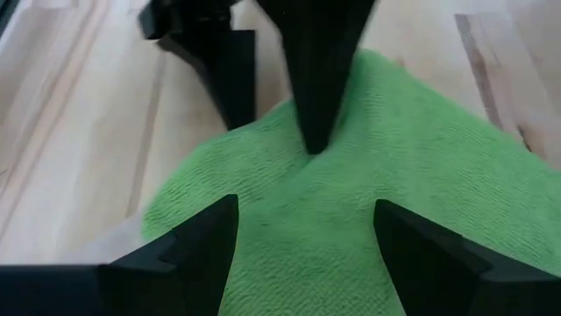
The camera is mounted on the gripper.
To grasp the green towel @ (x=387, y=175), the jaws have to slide right.
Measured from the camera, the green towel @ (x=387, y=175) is 4.9 inches away.
